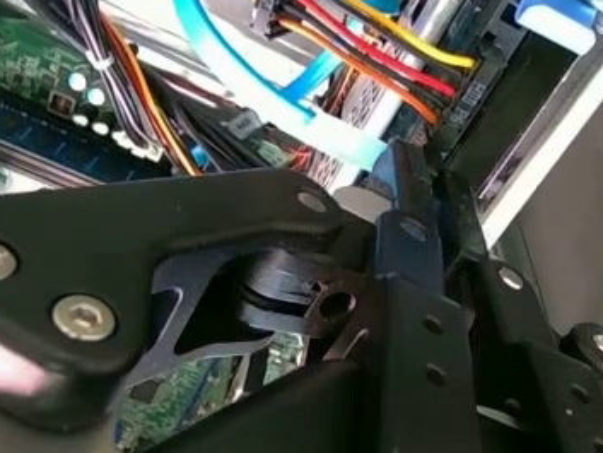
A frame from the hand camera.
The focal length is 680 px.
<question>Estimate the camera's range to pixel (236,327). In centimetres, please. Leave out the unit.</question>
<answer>11.2</answer>
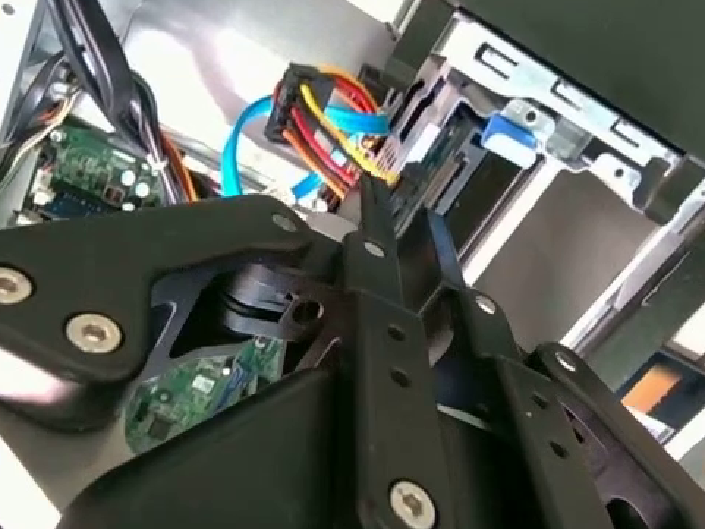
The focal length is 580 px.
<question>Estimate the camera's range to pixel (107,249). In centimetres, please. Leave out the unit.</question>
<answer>8.3</answer>
